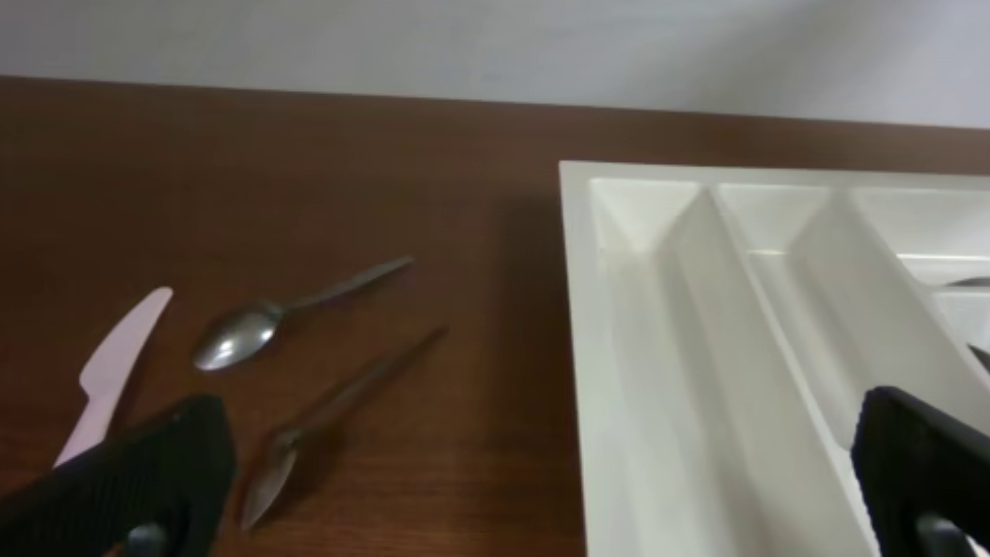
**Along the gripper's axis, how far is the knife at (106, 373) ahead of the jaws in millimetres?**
172

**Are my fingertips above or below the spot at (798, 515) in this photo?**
Above

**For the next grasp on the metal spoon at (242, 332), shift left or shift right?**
left

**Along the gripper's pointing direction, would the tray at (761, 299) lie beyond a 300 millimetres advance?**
Nope

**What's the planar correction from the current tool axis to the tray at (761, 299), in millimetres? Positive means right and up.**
[+104, -117]

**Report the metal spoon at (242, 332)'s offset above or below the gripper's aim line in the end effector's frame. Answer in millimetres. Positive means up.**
-134

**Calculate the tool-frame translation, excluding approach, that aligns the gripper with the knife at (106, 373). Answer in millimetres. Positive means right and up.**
[-212, -144]

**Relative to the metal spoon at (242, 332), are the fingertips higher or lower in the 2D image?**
Lower

